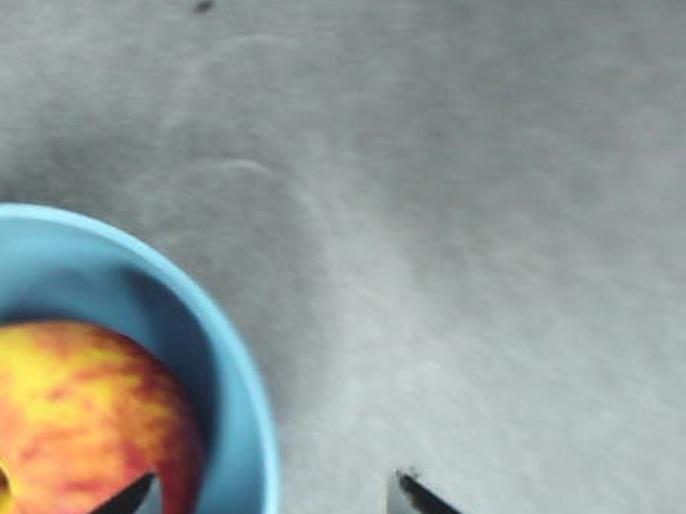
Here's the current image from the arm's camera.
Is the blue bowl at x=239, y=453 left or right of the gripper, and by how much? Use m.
Left: 0.010 meters.
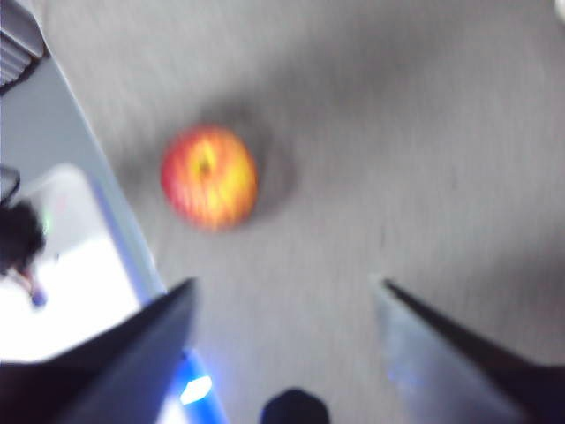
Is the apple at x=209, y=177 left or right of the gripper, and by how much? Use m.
Left: 0.060 meters.
